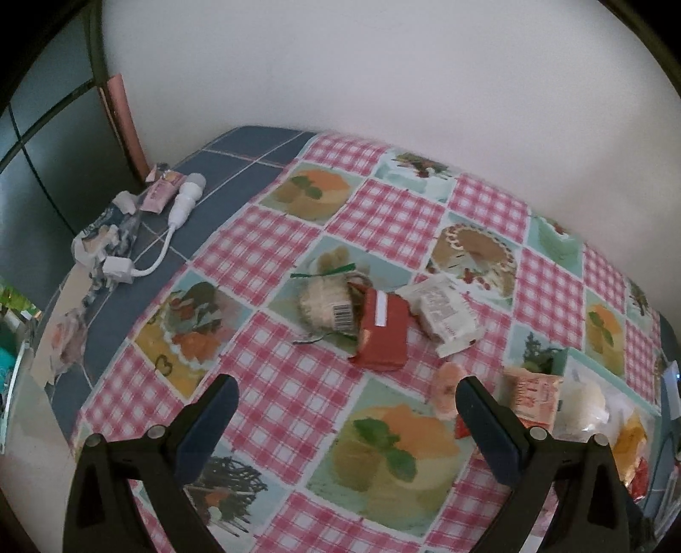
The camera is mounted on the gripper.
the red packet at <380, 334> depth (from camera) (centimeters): 21
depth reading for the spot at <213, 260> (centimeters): 30
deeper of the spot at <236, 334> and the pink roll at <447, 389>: spot at <236, 334>
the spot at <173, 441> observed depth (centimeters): 6
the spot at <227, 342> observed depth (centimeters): 24
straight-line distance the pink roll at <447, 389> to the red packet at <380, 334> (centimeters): 7
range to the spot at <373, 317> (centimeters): 22
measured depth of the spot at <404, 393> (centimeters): 22
